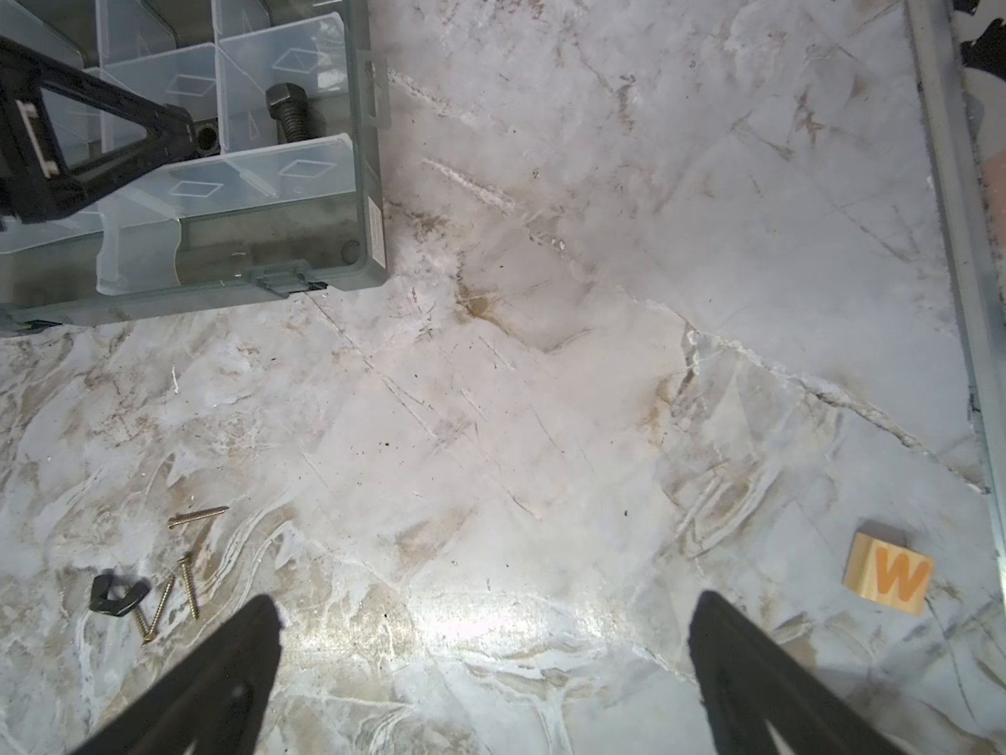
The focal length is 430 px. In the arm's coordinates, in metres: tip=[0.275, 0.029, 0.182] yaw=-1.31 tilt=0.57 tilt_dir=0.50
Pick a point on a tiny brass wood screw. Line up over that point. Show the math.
Tiny brass wood screw: pixel (220, 509)
Going straight down, the gripper lands at: (523, 487)
Error right in the image ≈ -0.201 m
Error up in the image ≈ -0.018 m
Image right, in the arm's axes = (cos(yaw), sin(yaw)) = (cos(-1.31), sin(-1.31)) = (0.258, -0.966)
Image up, in the arm's axes = (-sin(yaw), cos(yaw)) = (0.966, 0.258)
Move = error right × image right + error up × image up = -0.201 × (0.258, -0.966) + (-0.018) × (0.966, 0.258) = (-0.069, 0.190) m
Target = tip + move = (0.275, 0.029) + (-0.069, 0.190) = (0.206, 0.219) m
Length of the move = √((-0.069)² + 0.190²) = 0.202 m
Lined up before the move (within 0.02 m)? 0.202 ≥ 0.02, so no
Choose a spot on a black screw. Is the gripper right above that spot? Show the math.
Black screw: pixel (287, 95)
Going straight down, the gripper lands at: (523, 487)
Error right in the image ≈ -0.143 m
Error up in the image ≈ 0.229 m
Image right, in the arm's axes = (cos(yaw), sin(yaw)) = (cos(-1.31), sin(-1.31)) = (0.258, -0.966)
Image up, in the arm's axes = (-sin(yaw), cos(yaw)) = (0.966, 0.258)
Move = error right × image right + error up × image up = -0.143 × (0.258, -0.966) + 0.229 × (0.966, 0.258) = (0.184, 0.197) m
Target = tip + move = (0.275, 0.029) + (0.184, 0.197) = (0.459, 0.226) m
Length of the move = √(0.184² + 0.197²) = 0.270 m
Lined up (within 0.02 m)? 0.270 ≥ 0.02, so no
